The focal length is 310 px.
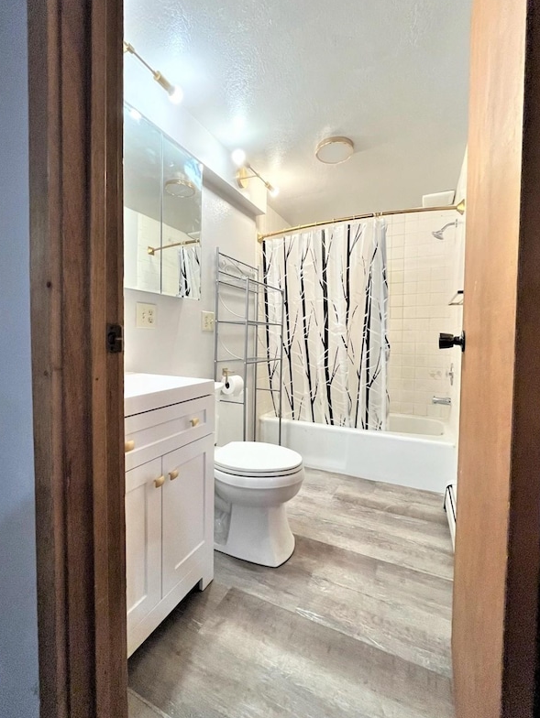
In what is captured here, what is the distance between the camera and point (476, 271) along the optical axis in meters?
0.71

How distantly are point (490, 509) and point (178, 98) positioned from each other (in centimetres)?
190

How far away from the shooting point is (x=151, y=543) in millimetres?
953

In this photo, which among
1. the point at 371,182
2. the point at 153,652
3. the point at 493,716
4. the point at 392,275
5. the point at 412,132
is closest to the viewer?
the point at 493,716

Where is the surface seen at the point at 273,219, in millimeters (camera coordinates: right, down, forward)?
(32, -1305, 2817)

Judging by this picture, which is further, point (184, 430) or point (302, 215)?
point (302, 215)

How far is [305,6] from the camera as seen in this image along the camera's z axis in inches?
44.0

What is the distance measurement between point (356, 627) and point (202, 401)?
0.95 metres

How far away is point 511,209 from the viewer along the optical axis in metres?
0.42

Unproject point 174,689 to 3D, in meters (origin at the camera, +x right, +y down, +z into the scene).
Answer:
(-0.27, 0.93, 0.90)

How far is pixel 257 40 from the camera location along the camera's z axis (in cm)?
125

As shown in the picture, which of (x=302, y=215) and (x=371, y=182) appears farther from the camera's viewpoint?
(x=302, y=215)

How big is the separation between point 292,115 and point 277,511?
6.79 ft

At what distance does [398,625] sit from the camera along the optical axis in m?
1.12

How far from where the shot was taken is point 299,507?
1.86m

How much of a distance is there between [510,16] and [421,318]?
99.5 inches

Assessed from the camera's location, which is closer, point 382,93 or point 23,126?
point 23,126

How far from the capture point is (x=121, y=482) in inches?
23.7

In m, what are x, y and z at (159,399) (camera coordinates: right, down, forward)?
(-0.35, 0.13, 0.96)

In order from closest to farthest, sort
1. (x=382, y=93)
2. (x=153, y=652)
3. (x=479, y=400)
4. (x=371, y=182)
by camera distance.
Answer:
(x=479, y=400) → (x=153, y=652) → (x=382, y=93) → (x=371, y=182)

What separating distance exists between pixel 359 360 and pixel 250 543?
1.42 meters

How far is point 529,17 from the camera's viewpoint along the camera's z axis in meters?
0.37

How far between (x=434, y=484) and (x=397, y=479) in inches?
8.8
